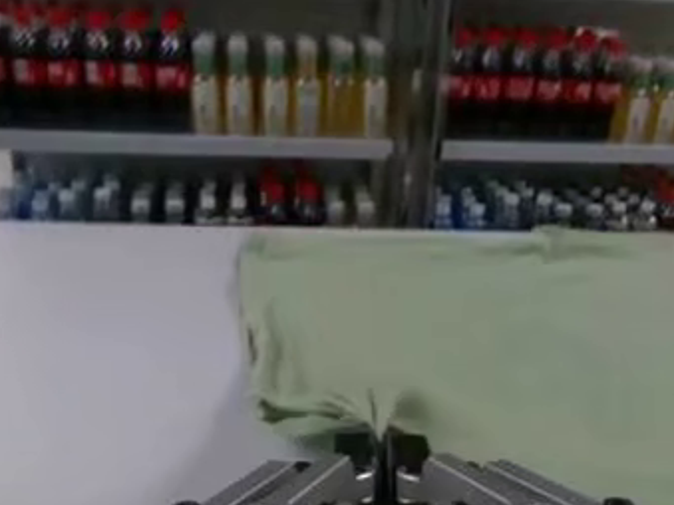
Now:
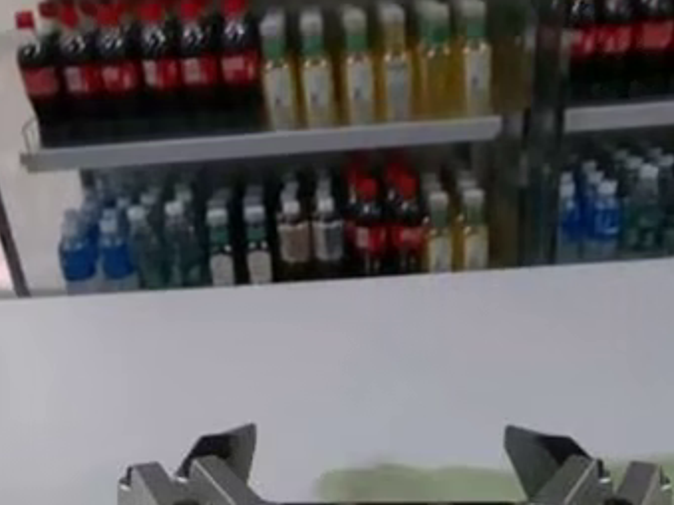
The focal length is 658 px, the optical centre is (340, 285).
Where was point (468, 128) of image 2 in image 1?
[364, 148]
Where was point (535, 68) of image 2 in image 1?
[421, 105]
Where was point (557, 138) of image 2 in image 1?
[435, 164]
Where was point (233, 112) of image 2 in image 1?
[162, 114]
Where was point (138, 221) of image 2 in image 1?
[67, 203]
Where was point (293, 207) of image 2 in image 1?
[210, 203]
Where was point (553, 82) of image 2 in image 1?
[434, 118]
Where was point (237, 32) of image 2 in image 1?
[172, 46]
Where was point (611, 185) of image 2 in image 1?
[480, 208]
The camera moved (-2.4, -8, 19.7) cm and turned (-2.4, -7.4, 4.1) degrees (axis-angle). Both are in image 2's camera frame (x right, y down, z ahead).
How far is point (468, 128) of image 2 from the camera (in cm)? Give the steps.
Match in image 1: (364, 148)
Lens distortion: small
Corrected for the turn = (364, 148) rotated by (2.4, 7.4, -4.1) degrees = (439, 113)
Disparity in x = 439 - 468 = -29 px
Pixels from centre = 439 - 340 = 99 px
Depth = (focal length * move right - pixels from centre * move ahead) / disparity = (658 * (-2.4) - 99 * 19.7) / (-29) = (-1579.2 - 1950.3) / (-29) = -3529.5 / (-29) = 121.7 cm
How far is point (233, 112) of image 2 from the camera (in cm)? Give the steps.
Match in image 1: (162, 114)
Lens distortion: small
Corrected for the turn = (162, 114) rotated by (2.4, 7.4, -4.1) degrees = (237, 99)
Disparity in y = 99 - 112 = -13 px
Pixels from centre = 99 - 285 = -186 px
Depth = (focal length * move down - pixels from centre * move ahead) / disparity = (658 * (-8) - (-186) * 19.7) / (-13) = (-5264 - (-3664.2)) / (-13) = -1599.8 / (-13) = 123.1 cm
